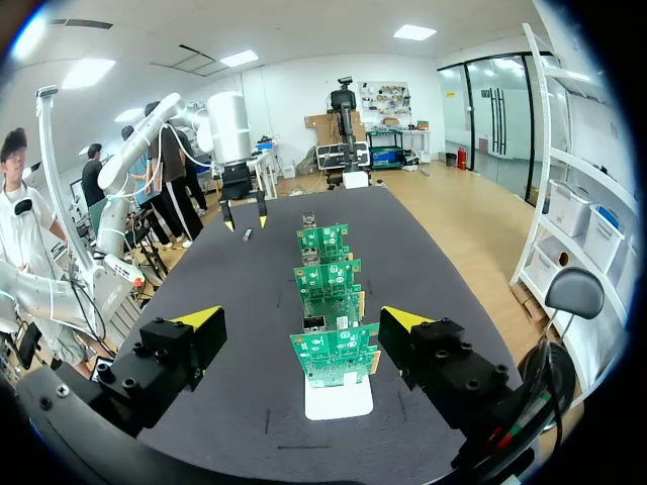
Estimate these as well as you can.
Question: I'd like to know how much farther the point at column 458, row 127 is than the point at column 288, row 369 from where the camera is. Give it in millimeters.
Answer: Roughly 2912mm

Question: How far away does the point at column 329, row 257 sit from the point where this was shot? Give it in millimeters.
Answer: Roughly 289mm

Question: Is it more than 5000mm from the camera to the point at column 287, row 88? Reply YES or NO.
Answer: NO

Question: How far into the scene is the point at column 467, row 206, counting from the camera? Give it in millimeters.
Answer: Roughly 2005mm

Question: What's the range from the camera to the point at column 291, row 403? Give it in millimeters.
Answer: Roughly 200mm

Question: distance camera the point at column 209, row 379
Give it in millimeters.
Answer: Roughly 231mm

